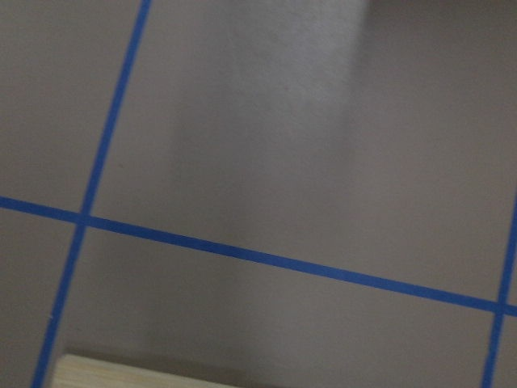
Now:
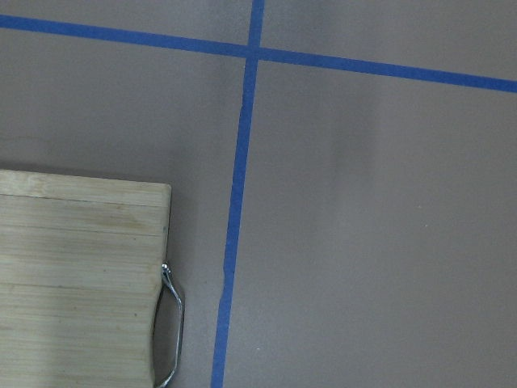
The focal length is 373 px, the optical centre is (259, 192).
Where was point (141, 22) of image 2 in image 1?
[408, 273]
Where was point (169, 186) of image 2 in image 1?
out of view
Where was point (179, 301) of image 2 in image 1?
out of view
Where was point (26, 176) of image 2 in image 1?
out of view
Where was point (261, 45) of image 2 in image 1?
[508, 301]
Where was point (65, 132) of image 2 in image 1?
[335, 366]
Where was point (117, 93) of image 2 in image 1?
[383, 334]
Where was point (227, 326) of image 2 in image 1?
out of view
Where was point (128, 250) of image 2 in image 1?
out of view
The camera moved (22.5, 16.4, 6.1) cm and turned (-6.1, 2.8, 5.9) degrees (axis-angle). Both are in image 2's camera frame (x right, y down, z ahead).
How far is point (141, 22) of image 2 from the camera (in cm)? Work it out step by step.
Match in image 1: (408, 273)
Lens distortion: small
Corrected for the turn = (408, 273) rotated by (6.1, -2.8, -5.9) degrees = (390, 217)
Parallax in x = 390 − 141 = 249 px
Pixels from centre = 390 − 259 = 131 px
Depth = (focal length × move right − pixels from centre × move ahead) / parallax = (373 × 22.5 − 131 × 6.1) / 249 = (8392.5 − 799.1) / 249 = 7593.4 / 249 = 30.5 cm
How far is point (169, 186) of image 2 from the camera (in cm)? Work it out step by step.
Match in image 1: out of view, so can't triangulate
Depth ≈ 29.4 cm
